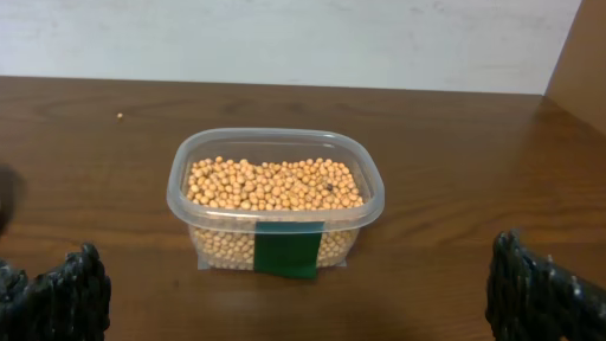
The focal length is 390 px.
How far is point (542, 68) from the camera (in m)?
0.651
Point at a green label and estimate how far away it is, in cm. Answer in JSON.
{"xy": [285, 250], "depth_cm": 26.9}
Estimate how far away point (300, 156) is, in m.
0.343
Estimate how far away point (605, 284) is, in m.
0.312
